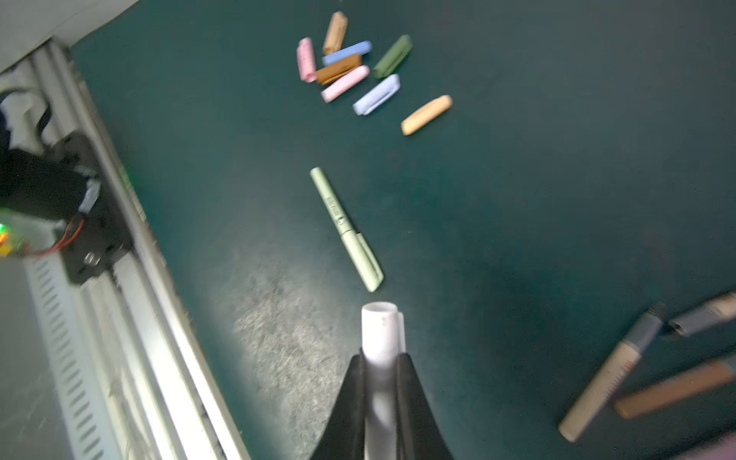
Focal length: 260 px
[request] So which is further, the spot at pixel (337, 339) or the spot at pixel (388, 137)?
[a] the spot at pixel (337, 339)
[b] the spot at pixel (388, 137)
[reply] [b]
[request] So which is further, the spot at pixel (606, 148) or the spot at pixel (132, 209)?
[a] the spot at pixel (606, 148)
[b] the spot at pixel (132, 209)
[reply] [b]
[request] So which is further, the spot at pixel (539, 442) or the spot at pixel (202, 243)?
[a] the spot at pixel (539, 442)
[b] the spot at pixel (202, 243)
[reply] [b]
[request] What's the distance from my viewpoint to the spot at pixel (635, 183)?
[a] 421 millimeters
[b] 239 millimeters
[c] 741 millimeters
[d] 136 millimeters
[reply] [b]
